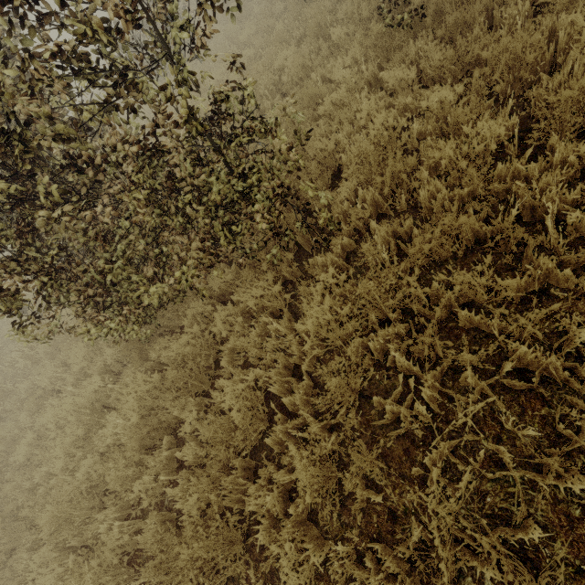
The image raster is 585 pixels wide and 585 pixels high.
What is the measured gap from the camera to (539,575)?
1.92 metres

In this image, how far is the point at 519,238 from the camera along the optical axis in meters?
2.61

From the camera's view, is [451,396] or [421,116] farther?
[421,116]

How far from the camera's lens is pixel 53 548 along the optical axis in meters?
4.00

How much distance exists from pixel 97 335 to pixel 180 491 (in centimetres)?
223

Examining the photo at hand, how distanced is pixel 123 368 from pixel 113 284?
347 cm

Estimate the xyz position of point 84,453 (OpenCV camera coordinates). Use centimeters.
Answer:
(-344, 267, 484)

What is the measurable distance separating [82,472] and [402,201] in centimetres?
599

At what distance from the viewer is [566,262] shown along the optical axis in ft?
8.15

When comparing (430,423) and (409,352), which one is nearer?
(430,423)

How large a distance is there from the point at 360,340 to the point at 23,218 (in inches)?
128

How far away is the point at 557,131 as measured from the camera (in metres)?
2.98

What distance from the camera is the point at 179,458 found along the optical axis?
12.4ft

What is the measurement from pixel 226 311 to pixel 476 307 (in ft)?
9.85

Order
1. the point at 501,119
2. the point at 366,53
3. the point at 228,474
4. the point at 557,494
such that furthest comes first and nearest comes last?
the point at 366,53 > the point at 228,474 > the point at 501,119 > the point at 557,494

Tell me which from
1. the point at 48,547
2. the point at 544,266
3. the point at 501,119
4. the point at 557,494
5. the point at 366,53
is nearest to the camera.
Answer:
the point at 557,494

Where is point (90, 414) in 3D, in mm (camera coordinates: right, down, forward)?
(-3550, 2140, 5129)

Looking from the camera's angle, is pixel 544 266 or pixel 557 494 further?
pixel 544 266

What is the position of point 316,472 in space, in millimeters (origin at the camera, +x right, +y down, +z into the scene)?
(217, 1607, 2617)

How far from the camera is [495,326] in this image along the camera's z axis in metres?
2.41

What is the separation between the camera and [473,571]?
6.84 ft

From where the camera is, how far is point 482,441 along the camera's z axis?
2371mm

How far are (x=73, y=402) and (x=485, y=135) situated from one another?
6.97m
